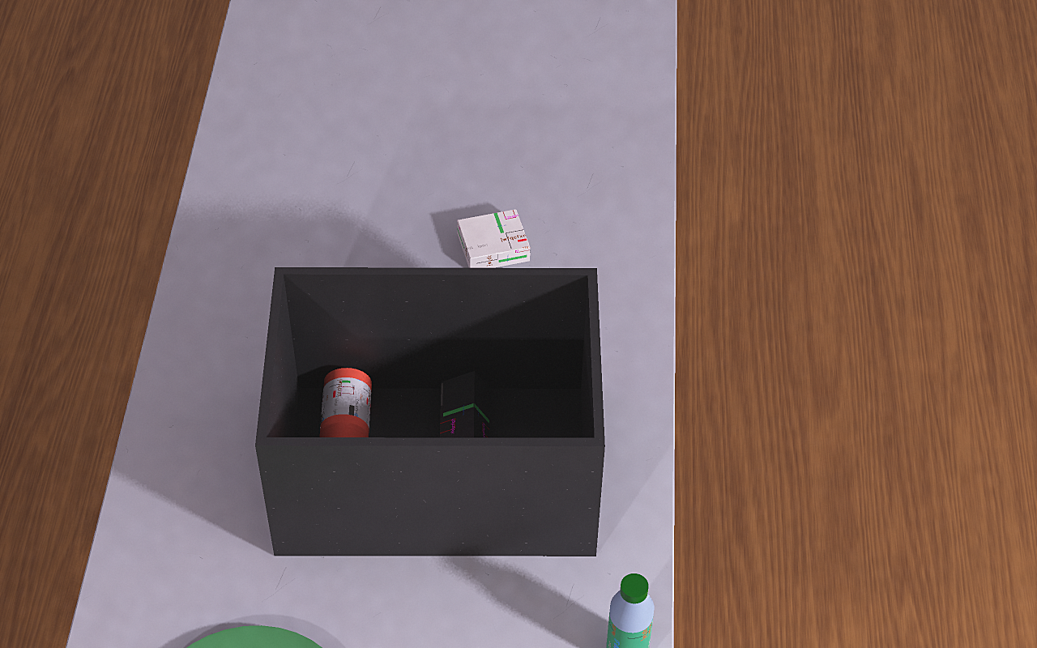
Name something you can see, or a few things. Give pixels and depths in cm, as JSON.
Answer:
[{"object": "box", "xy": [493, 240], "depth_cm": 239.9}]

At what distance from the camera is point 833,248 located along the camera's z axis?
11.546 ft

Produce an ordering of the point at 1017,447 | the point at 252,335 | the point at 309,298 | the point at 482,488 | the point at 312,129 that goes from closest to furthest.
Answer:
the point at 482,488 < the point at 309,298 < the point at 252,335 < the point at 312,129 < the point at 1017,447

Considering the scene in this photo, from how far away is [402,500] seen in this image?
6.634ft

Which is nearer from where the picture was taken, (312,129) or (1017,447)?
(312,129)

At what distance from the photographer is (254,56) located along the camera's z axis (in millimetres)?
2673

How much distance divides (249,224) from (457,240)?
0.287m

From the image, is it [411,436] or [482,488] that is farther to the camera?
[411,436]

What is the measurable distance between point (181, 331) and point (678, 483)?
1.129 m

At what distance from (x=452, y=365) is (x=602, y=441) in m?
0.342

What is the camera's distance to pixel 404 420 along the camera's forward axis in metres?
2.234

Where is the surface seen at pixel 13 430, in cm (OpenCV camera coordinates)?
(-90.8, 19.1, 321.2)

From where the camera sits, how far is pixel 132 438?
7.270 feet

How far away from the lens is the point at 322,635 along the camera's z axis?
2.040 metres

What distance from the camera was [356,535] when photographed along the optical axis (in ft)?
6.807

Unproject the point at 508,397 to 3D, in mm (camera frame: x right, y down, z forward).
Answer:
(-13, 93, 2260)

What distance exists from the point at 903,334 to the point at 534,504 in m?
1.537

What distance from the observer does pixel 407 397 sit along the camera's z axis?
7.409ft
